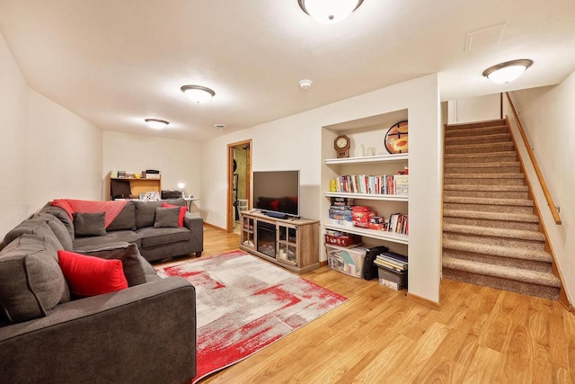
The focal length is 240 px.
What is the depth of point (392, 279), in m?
2.805
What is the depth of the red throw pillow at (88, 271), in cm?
130.0
